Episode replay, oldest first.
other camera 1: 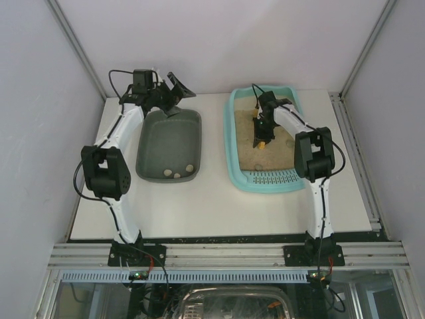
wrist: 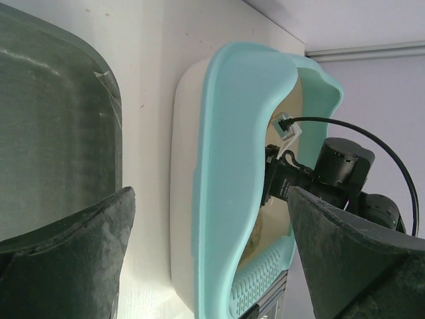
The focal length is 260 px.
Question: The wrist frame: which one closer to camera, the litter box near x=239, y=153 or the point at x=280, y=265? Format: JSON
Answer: {"estimate": "litter box near x=239, y=153"}

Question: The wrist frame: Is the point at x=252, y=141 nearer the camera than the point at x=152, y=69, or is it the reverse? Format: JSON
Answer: {"estimate": "point at x=252, y=141"}

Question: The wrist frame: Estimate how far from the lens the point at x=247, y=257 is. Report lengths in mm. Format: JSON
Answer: {"estimate_mm": 540}

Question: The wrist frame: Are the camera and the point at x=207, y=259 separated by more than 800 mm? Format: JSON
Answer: {"estimate": false}

